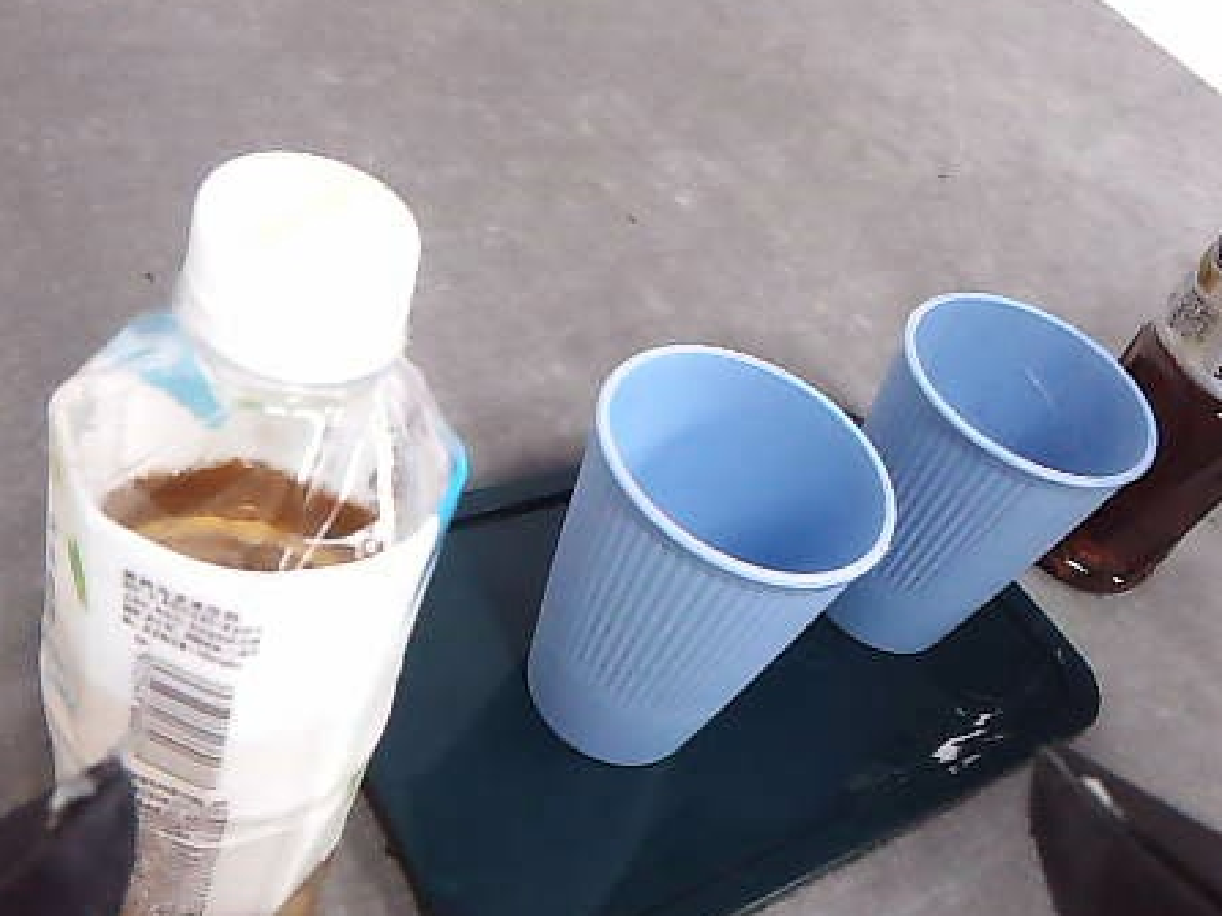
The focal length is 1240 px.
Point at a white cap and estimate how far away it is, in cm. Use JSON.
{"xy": [296, 285], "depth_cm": 16.0}
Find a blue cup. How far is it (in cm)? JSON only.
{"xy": [734, 501], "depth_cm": 37.0}
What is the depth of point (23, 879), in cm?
10.0
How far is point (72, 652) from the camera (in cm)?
20.1
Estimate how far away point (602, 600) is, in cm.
32.3
